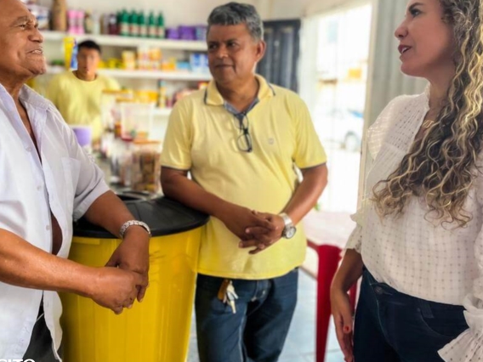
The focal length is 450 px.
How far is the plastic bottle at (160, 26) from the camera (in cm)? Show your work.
Endpoints: (160, 11), (160, 38)
Actual size ~ 27.0 cm
Size in the image = 38 - 11 = 27 px
Distance from the camera = focal length * actual size / size in the image = 450 * 27.0 / 27 = 450.0 cm
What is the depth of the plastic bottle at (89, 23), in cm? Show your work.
Endpoints: (89, 10), (89, 34)
Actual size ~ 22.0 cm
Size in the image = 34 - 10 = 24 px
Distance from the camera = focal length * actual size / size in the image = 450 * 22.0 / 24 = 412.5 cm
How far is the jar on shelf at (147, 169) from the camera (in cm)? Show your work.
Endpoints: (145, 139), (143, 191)
Actual size ~ 22.2 cm
Size in the image = sqrt((145 - 143)**2 + (191 - 139)**2) = 52 px
Distance from the camera = focal length * actual size / size in the image = 450 * 22.2 / 52 = 192.1 cm
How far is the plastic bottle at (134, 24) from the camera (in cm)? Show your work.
Endpoints: (133, 10), (134, 36)
Actual size ~ 25.5 cm
Size in the image = sqrt((134 - 133)**2 + (36 - 10)**2) = 26 px
Distance from the camera = focal length * actual size / size in the image = 450 * 25.5 / 26 = 441.3 cm
